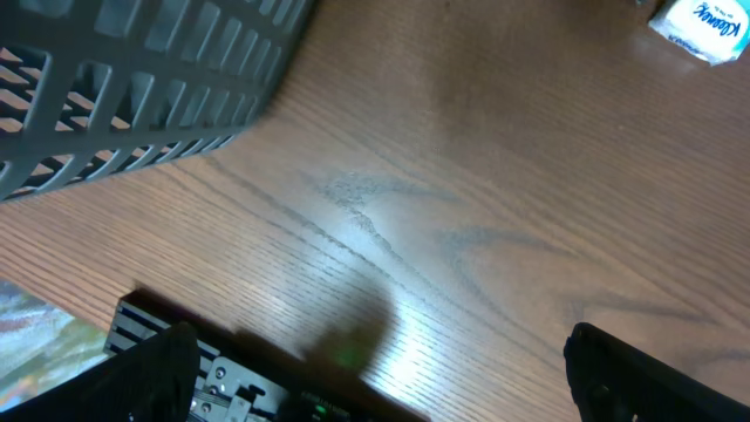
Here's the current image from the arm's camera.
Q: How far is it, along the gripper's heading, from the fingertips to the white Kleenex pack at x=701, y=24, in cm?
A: 19.1 cm.
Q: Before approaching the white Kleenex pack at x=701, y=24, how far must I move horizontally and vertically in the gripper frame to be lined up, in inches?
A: It's 7.9 in right and 2.9 in up.
